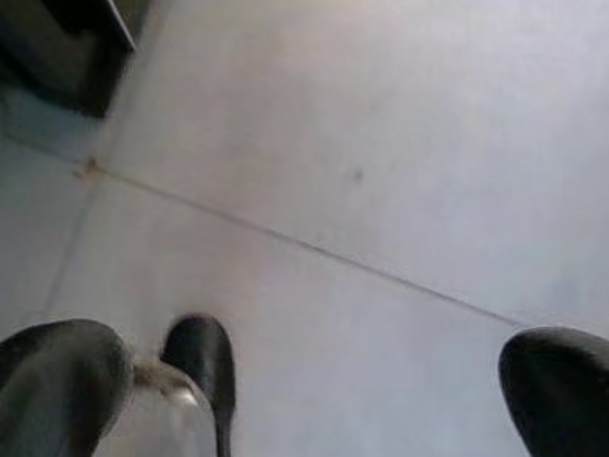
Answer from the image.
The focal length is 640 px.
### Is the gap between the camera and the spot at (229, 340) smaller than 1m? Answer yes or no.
Yes

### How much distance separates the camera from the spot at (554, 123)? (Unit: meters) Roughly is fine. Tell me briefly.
Along the camera's viewing axis, the spot at (554, 123) is 0.64m out.

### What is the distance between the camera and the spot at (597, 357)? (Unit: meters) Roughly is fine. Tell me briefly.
Seen from the camera, the spot at (597, 357) lies at a depth of 0.08m.

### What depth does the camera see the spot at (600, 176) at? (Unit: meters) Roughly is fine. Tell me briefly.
From the viewpoint of this photo, the spot at (600, 176) is 0.64m away.

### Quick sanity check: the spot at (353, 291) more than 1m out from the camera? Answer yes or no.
No

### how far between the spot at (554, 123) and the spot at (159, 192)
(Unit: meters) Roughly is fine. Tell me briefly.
As the crow flies, the spot at (554, 123) to the spot at (159, 192) is 0.39m.

